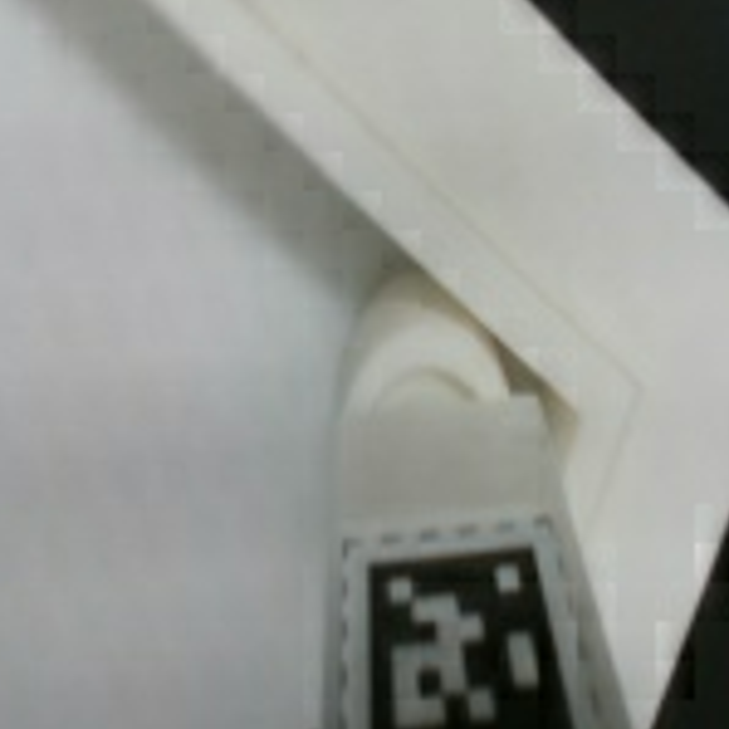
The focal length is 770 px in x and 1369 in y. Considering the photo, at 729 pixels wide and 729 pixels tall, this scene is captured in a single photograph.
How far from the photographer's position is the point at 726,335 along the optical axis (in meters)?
0.125

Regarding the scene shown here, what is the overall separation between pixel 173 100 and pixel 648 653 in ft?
0.343

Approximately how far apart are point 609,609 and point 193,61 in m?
0.095

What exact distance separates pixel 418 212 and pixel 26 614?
0.099 m

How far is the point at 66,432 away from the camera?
16.1cm

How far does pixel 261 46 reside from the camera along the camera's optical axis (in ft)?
0.401

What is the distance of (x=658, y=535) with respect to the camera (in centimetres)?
13.0

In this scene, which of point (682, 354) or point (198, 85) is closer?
point (682, 354)

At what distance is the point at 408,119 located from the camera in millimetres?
123

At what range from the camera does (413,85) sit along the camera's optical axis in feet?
0.400

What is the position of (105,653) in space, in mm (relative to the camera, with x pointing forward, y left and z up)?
(168, 55, -34)

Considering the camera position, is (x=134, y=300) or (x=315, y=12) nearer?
(x=315, y=12)

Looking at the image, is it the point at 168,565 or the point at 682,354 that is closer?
the point at 682,354

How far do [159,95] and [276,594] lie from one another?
0.061 m

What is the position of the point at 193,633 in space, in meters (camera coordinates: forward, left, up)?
(0.166, 0.036, -0.032)

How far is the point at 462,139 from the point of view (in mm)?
123

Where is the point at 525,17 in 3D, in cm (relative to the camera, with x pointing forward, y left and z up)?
(11.9, -2.5, 3.0)

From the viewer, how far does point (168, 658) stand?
0.167 m

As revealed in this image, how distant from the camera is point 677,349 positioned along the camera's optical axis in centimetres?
12.6

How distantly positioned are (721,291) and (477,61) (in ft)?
0.151
